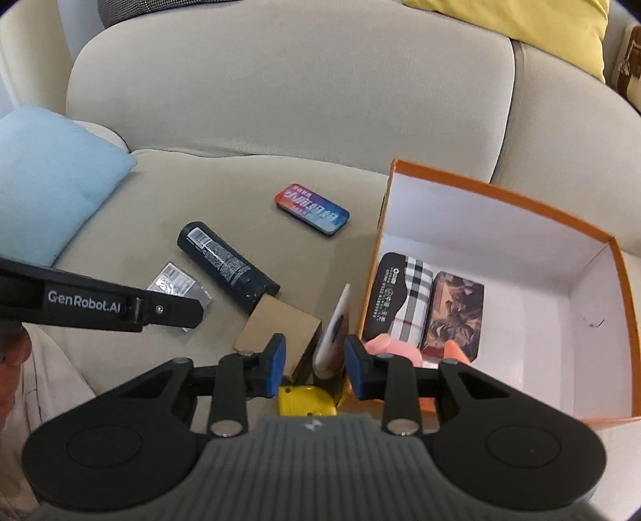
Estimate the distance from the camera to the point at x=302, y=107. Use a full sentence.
The point at x=302, y=107 lies at roughly 43.2 cm from the camera.
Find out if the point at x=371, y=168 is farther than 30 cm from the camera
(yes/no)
Yes
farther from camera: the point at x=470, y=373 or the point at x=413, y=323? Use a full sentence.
Of the point at x=470, y=373 and the point at x=413, y=323, the one with the larger depth is the point at x=413, y=323.
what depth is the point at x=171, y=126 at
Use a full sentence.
The point at x=171, y=126 lies at roughly 49.5 cm from the camera.
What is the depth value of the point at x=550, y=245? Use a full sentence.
Judging by eye, the point at x=550, y=245 is 29.1 cm from the camera.
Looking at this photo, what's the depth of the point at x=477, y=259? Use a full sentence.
The range from the camera to the point at x=477, y=259 is 35.0 cm.
